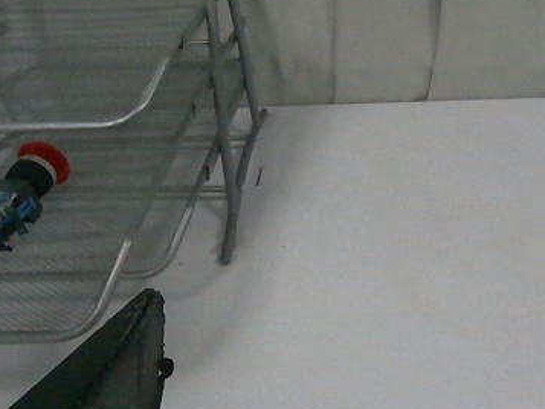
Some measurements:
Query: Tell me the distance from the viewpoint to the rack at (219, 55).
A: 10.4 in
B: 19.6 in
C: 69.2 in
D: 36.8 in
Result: B
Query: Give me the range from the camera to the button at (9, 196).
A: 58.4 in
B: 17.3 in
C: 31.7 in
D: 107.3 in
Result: B
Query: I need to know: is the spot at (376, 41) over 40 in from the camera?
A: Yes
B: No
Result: B
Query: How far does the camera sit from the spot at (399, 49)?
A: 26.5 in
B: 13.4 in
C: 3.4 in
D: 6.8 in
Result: A
